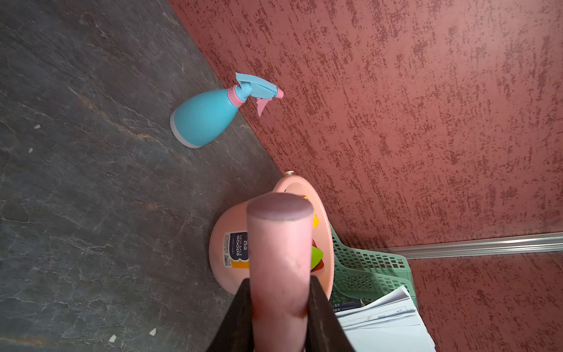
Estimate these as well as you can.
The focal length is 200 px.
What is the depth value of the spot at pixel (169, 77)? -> 40.6 cm.
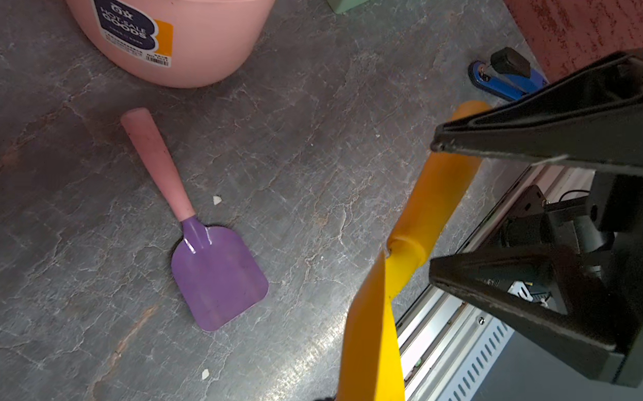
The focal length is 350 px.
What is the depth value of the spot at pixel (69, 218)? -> 31.8 cm.
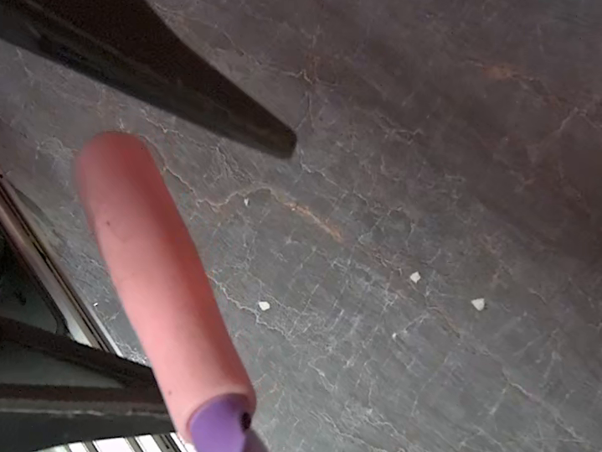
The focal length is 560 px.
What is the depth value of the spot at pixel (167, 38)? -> 11.4 cm.
